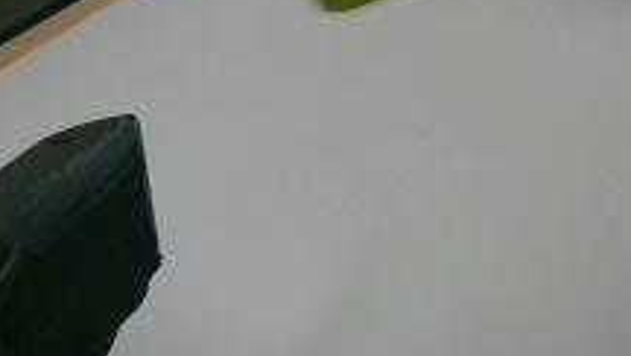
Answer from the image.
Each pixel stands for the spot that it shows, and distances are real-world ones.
Input: what is distance between the spot at (518, 24) and the spot at (448, 13)
Use a full sentence.
Output: The vector from the spot at (518, 24) to the spot at (448, 13) has a length of 0.046 metres.
Input: Tell me which of the spot at (241, 153) and the spot at (463, 185) is more distant from the lens. Use a full sentence.
Output: Of the spot at (241, 153) and the spot at (463, 185), the one sitting further away is the spot at (241, 153).
Input: how far is the spot at (407, 220) from the spot at (463, 185) in real life
Use a full sentence.
Output: The vector from the spot at (463, 185) to the spot at (407, 220) has a length of 0.028 metres.
